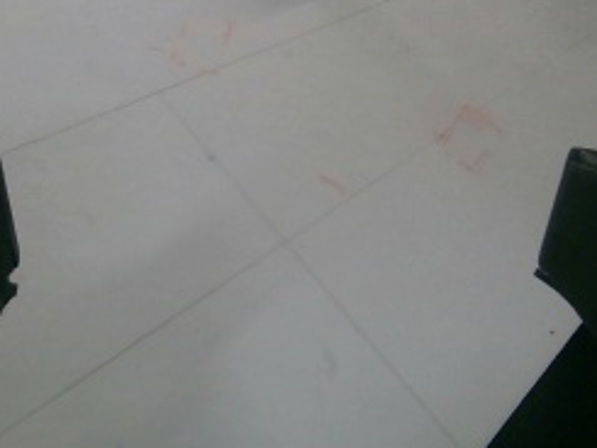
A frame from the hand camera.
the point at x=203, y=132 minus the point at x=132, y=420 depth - 2.7 inches.
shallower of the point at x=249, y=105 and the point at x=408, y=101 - The point at x=249, y=105.
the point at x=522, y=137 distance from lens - 12.3 inches.
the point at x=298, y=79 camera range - 10.8 inches.
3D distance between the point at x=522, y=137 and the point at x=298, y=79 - 5.3 inches.
